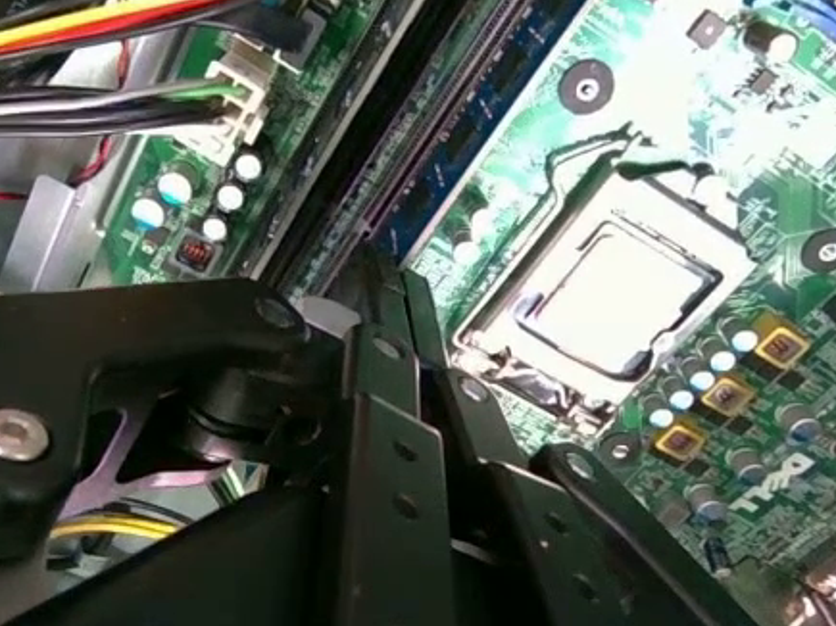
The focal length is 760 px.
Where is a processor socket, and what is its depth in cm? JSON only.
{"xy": [606, 290], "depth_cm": 18.9}
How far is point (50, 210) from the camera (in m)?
0.198
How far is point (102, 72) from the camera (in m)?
0.185
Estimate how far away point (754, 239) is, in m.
0.184
